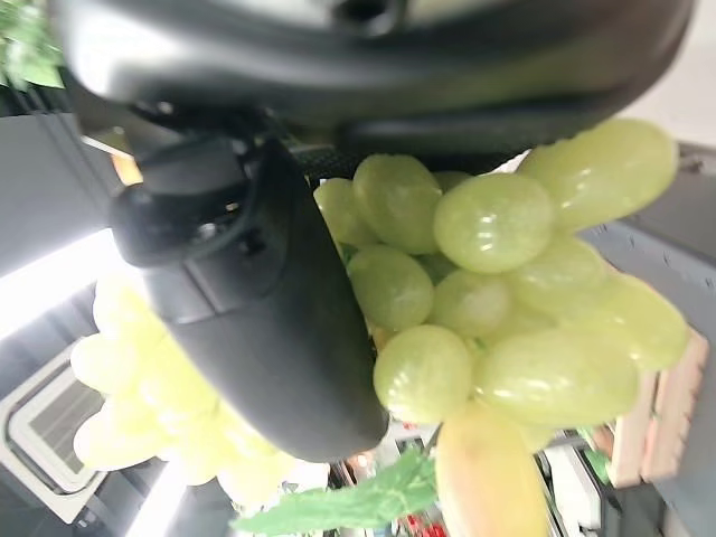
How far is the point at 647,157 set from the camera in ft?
0.223

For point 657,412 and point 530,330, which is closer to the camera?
point 530,330

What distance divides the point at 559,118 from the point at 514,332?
0.173 ft

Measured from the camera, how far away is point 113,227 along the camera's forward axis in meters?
0.056

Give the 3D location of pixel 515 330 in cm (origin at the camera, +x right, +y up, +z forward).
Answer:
(4.1, -1.3, 8.6)

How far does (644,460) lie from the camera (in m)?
0.660

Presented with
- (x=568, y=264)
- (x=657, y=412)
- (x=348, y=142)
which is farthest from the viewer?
(x=657, y=412)

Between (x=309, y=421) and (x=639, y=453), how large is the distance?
34.22 inches

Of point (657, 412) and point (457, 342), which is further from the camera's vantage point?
point (657, 412)

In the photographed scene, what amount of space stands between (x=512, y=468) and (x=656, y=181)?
0.070 meters

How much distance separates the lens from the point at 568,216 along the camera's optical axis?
2.99 inches

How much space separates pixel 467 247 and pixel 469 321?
2.1cm

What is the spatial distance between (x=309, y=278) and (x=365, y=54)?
3.6cm

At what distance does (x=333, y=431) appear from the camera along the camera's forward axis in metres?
0.082

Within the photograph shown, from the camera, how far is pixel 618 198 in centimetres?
7.1

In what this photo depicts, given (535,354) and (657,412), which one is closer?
(535,354)

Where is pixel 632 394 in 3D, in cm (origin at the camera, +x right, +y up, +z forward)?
(6.5, -2.7, 7.8)

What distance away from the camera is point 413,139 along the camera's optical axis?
0.187 ft

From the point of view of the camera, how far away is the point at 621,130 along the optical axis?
0.226 ft

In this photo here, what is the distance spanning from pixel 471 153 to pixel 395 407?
59 millimetres

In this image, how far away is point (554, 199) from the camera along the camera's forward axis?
75 millimetres

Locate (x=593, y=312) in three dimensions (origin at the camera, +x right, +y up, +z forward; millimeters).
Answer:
(60, -8, 84)

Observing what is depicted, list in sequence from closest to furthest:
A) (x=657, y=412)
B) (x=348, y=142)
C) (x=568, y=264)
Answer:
1. (x=348, y=142)
2. (x=568, y=264)
3. (x=657, y=412)
